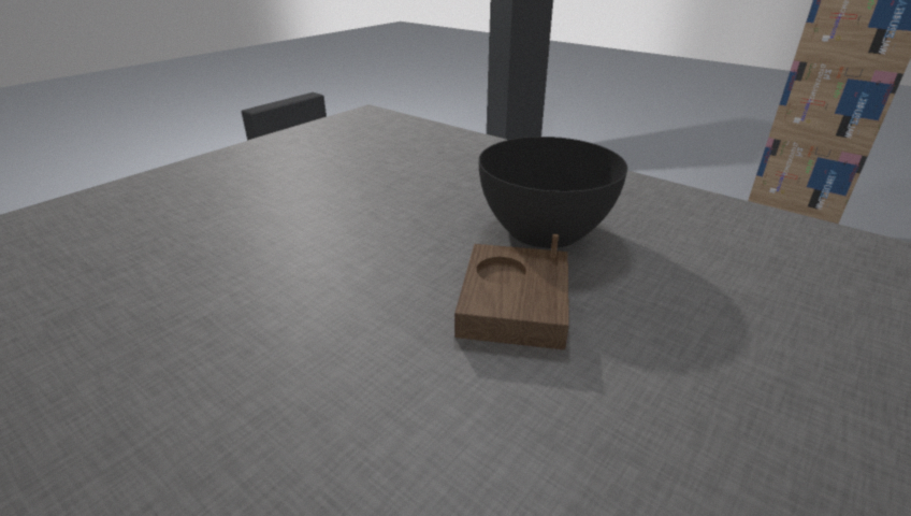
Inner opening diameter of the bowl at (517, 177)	12.8cm
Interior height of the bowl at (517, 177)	6.3cm
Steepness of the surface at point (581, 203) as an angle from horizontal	83°
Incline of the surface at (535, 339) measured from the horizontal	90°
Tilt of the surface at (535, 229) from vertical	27°
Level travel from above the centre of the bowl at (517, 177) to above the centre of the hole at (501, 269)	11.5cm
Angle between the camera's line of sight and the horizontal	32°
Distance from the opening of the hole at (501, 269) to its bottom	0.6cm
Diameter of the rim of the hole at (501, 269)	3.8cm
